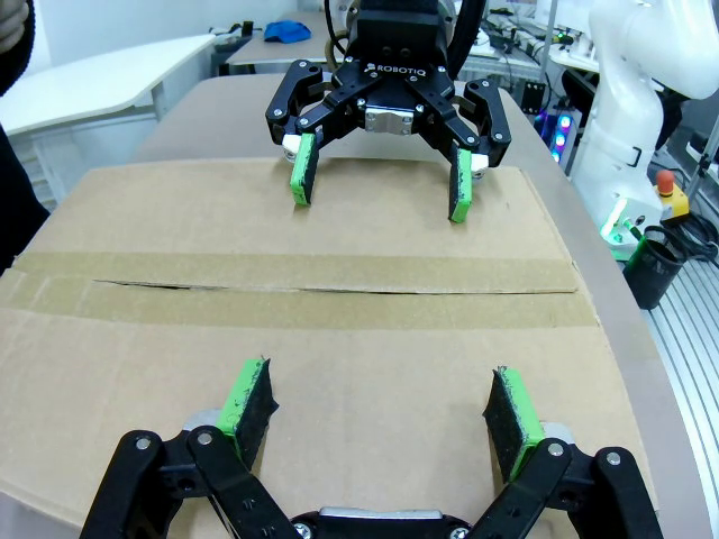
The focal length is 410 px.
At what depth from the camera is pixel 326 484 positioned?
12.1 centimetres

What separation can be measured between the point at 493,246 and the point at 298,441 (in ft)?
0.482

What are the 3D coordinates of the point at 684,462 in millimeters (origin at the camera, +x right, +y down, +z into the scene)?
(244, 140, 211)

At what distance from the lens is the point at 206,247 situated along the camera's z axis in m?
0.214

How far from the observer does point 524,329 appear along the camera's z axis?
177mm

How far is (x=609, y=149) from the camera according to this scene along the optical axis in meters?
0.518

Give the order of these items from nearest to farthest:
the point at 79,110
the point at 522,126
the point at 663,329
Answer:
the point at 663,329 → the point at 522,126 → the point at 79,110

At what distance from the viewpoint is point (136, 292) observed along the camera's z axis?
0.621ft

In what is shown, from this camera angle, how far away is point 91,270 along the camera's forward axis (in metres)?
0.199

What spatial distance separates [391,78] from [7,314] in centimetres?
27.8

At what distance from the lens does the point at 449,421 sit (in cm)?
13.8

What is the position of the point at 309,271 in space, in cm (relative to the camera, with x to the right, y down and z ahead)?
(-2.5, -0.2, 20.2)

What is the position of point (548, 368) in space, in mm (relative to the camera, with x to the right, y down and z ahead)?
(82, 41, 161)

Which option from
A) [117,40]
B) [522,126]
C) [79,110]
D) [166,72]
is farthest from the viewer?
[117,40]

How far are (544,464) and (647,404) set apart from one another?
25.1cm

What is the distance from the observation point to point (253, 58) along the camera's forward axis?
1.304 m

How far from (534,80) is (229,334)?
5.306 feet

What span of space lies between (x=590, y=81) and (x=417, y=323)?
1.876 meters

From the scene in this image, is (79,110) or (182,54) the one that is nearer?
(79,110)

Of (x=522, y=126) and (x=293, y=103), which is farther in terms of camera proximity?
(x=522, y=126)

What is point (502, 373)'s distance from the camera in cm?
12.7

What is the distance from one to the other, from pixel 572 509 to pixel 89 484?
0.528ft

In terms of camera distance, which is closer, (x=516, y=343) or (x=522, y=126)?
(x=516, y=343)
